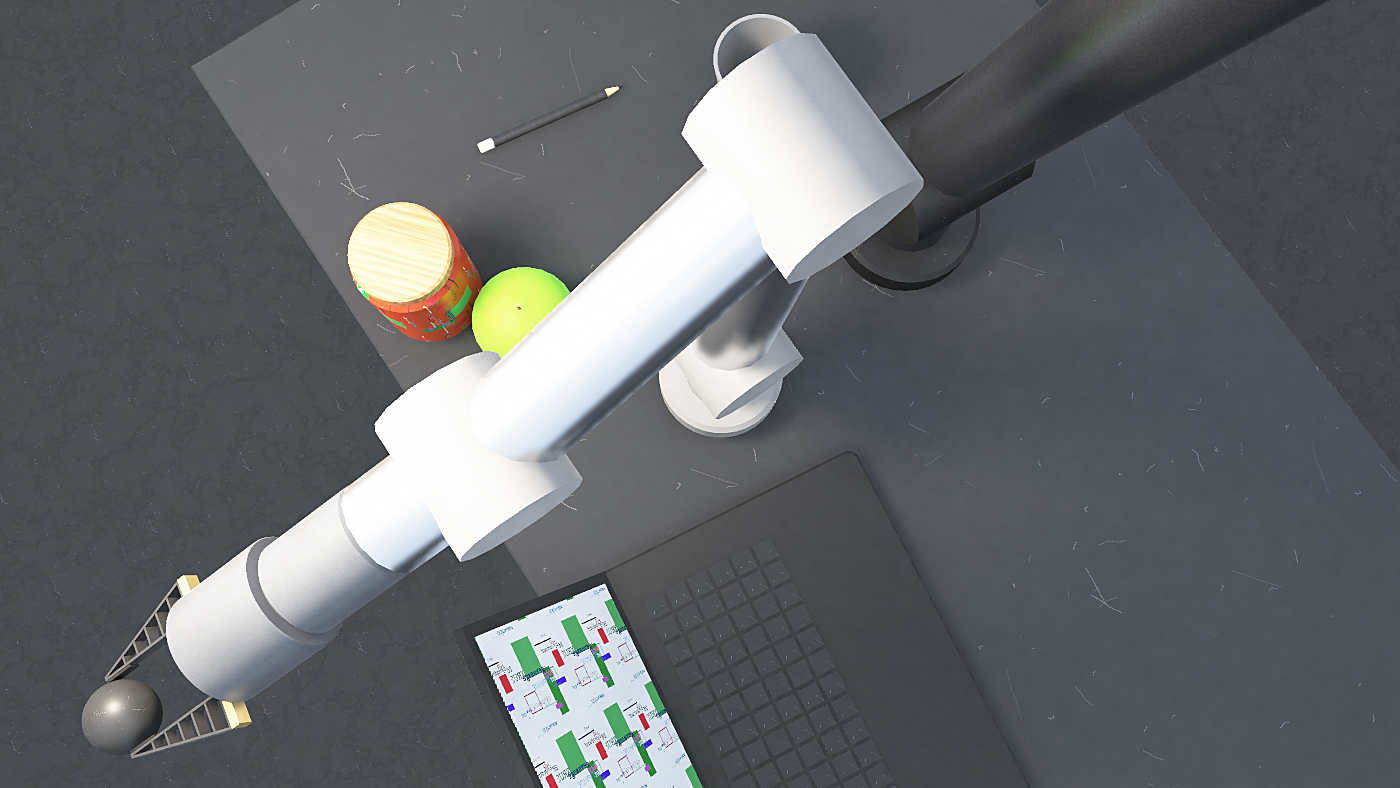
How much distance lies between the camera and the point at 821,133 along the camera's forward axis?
1.721 ft

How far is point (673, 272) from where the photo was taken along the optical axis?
56.3 cm

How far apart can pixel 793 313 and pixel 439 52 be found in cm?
37.1

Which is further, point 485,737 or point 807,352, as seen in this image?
point 485,737

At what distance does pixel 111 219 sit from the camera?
1959 mm

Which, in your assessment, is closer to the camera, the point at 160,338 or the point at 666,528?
the point at 666,528

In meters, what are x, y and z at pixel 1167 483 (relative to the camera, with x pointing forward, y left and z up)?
(1.012, -0.375, -0.072)

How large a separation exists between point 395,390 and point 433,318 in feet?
3.322

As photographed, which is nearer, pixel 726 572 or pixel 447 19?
pixel 726 572

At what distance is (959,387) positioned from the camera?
102.2 centimetres

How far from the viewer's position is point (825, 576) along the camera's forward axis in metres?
0.984

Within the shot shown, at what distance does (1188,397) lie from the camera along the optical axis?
102.3 centimetres

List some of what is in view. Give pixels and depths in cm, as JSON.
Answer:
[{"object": "jar", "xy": [414, 271], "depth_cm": 89.7}]

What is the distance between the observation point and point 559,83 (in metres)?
1.059

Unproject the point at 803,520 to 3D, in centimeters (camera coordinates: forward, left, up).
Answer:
(99.0, -8.1, -9.9)

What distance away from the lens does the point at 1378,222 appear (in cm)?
199.0

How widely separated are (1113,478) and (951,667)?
202 millimetres

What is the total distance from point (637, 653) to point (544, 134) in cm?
43.2
